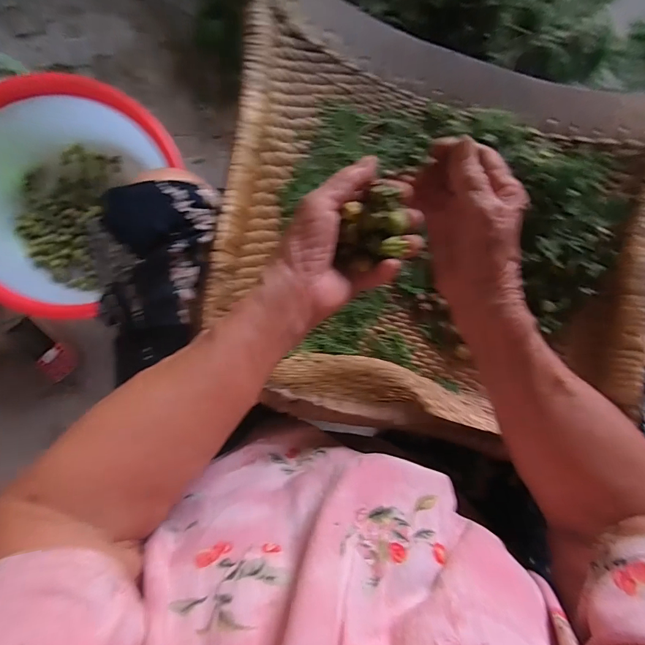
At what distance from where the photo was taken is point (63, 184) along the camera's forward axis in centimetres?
69.0

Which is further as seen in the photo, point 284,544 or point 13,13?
point 13,13

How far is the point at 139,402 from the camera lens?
219 mm

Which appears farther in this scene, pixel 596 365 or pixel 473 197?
pixel 596 365

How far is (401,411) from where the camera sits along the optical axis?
1.109ft

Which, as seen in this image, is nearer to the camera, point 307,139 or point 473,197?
point 473,197

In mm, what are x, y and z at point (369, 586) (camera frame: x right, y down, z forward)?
(27, 153, 225)

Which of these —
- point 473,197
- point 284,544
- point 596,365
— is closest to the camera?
point 284,544

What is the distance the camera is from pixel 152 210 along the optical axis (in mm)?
288

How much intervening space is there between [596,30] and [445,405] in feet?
2.94

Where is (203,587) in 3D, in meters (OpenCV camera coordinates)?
(-0.066, 0.147, 0.210)

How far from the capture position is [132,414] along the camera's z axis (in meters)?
0.21

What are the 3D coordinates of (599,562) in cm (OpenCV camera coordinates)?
(17.7, 15.4, 25.7)

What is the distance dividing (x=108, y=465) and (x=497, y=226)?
0.29 metres

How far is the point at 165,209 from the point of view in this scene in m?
0.29

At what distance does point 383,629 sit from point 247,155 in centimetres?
33.9

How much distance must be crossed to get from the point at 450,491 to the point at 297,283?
7.42 inches

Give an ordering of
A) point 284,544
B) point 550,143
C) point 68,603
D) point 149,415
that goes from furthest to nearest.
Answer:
point 550,143 → point 284,544 → point 149,415 → point 68,603

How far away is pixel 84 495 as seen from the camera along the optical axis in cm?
19.6

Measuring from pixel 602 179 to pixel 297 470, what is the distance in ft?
1.46

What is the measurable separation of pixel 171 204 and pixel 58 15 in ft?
2.39

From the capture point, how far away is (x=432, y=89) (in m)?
0.46

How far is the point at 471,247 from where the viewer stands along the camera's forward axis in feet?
0.98
